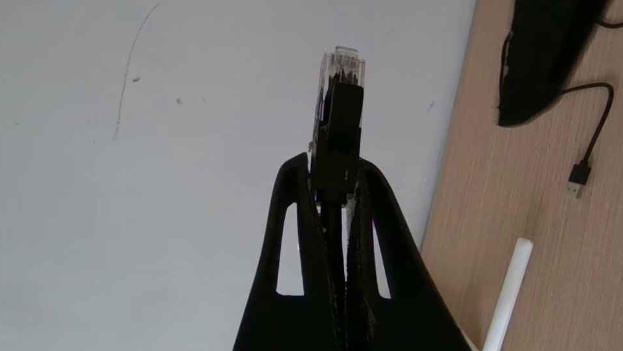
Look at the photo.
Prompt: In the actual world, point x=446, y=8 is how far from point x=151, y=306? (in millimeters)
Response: approx. 524 mm

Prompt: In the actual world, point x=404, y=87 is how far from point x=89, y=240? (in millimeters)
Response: approx. 409 mm

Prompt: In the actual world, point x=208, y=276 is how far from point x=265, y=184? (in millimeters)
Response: approx. 119 mm

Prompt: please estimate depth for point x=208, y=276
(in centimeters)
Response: approx. 45.0 cm

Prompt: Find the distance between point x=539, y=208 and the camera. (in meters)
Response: approx. 0.408 m

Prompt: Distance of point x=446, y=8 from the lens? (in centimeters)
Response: approx. 57.7 cm

